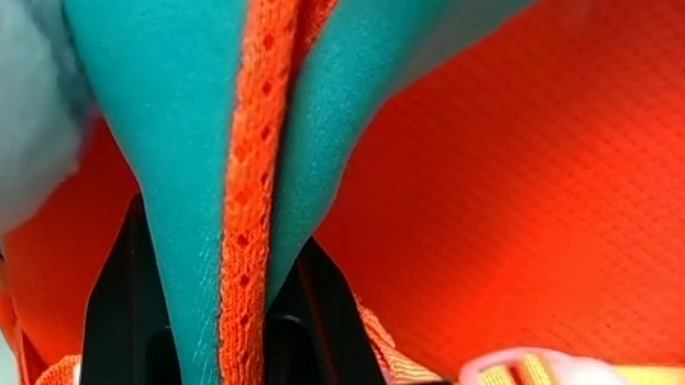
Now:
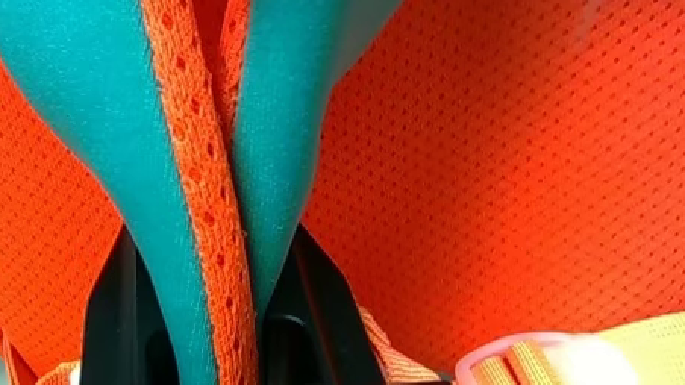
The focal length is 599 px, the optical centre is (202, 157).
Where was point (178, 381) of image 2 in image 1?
on the gripper
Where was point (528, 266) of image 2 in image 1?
[551, 302]
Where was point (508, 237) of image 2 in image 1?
[537, 274]
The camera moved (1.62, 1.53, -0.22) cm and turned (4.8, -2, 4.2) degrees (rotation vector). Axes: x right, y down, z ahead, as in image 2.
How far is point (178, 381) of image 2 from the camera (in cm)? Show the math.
Same point in image 1: it moves with the camera, so can't triangulate
Depth ≈ 8.7 cm
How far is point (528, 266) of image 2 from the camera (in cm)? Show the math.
Same point in image 1: (551, 302)
Lens distortion: small
Corrected for the turn = (551, 302) rotated by (-4.8, 2, -4.2) degrees = (600, 332)
Disparity in x = 600 − 528 = 72 px
Pixels from centre = 600 − 202 = 398 px
Depth = (focal length × move right − pixels from centre × move ahead) / disparity = (599 × 1.62 − 398 × (-0.22)) / 72 = (970.38 − (-87.56)) / 72 = 1057.94 / 72 = 14.7 cm
